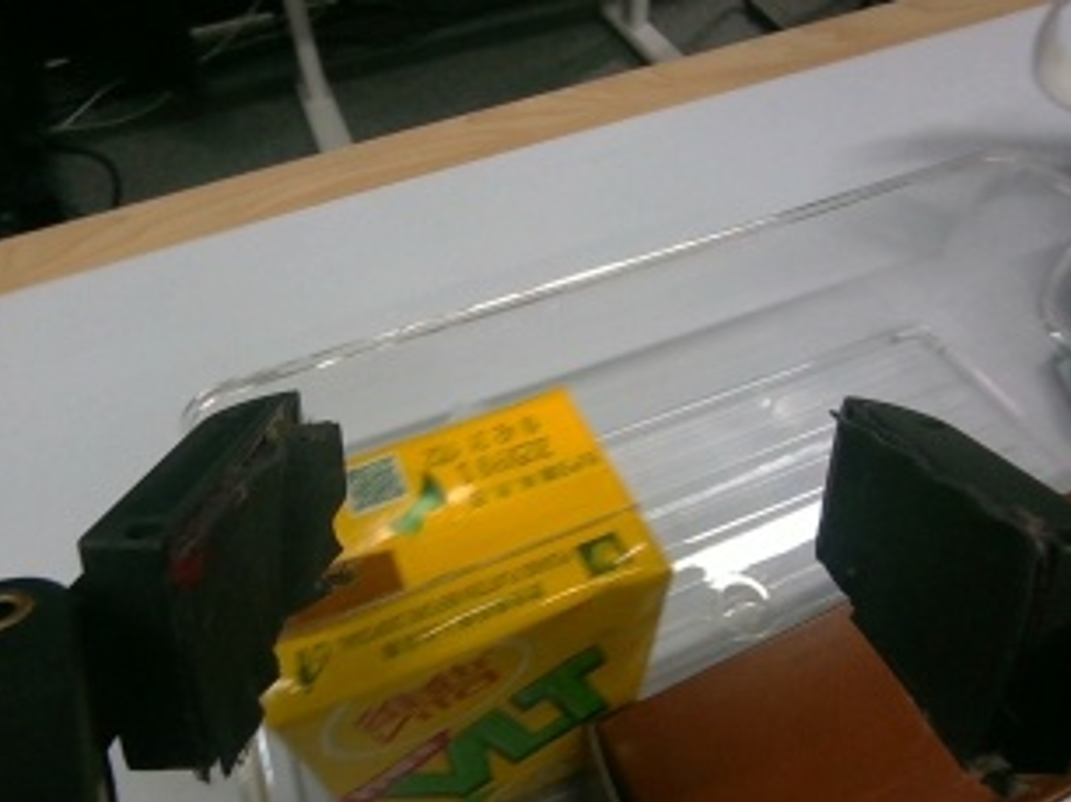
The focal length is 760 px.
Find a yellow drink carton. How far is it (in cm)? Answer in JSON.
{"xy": [491, 579], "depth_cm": 11.4}
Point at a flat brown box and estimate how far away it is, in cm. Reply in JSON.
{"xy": [810, 737], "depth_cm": 14.7}
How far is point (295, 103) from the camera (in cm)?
166.6
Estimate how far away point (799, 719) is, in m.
0.149
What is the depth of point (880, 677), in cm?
15.3
